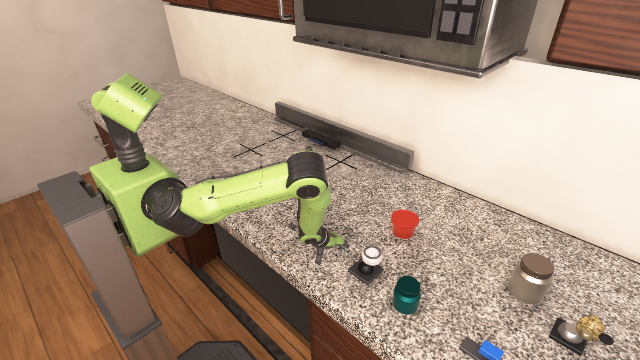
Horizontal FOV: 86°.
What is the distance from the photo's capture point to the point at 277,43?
205.5 centimetres

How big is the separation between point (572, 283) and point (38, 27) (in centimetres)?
396.1

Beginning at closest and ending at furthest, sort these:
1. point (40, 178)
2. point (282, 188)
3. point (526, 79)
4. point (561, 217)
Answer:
point (282, 188) → point (526, 79) → point (561, 217) → point (40, 178)

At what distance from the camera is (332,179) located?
5.487ft

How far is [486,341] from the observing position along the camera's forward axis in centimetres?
91.3

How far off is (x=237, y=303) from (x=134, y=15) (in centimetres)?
292.8

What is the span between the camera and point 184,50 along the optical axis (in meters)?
2.92

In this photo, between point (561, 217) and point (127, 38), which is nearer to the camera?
point (561, 217)

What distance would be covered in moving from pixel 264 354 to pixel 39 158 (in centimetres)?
290.1

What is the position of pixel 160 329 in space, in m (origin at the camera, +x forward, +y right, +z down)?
(1.015, -0.469, 0.439)

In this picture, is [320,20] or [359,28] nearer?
[359,28]

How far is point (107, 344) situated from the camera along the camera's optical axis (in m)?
1.98

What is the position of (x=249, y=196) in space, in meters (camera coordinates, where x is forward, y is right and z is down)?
(0.780, -0.159, 0.037)

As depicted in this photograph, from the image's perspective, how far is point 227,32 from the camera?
2371 mm

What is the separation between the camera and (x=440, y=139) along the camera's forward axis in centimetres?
154.6

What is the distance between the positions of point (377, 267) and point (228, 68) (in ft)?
6.47

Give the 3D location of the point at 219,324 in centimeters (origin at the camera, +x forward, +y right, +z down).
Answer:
(206.9, -60.2, 86.6)

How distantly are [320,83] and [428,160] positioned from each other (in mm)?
743

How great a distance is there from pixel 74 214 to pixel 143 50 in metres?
3.33

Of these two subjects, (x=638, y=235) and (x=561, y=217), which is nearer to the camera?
(x=638, y=235)

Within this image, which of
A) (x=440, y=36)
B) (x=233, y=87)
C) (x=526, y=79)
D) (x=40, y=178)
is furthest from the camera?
(x=40, y=178)

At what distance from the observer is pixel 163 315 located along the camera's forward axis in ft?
6.98

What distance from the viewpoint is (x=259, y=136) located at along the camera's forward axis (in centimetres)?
208.4
